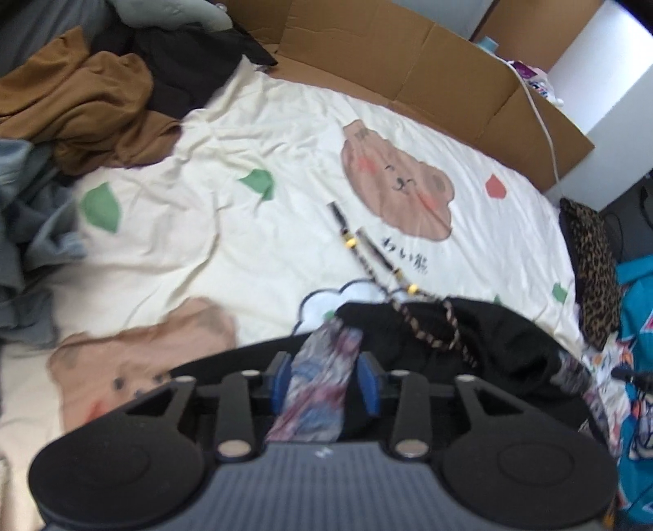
distance from pixel (336, 260) to pixel (256, 222) (centimetres)	10.2
distance camera to the cream cartoon-printed bedsheet at pixel (253, 155) (centimetres)	37.6
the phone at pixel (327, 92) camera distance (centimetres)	Not in view.
measured depth of pixel (506, 405) (centimetres)	6.8
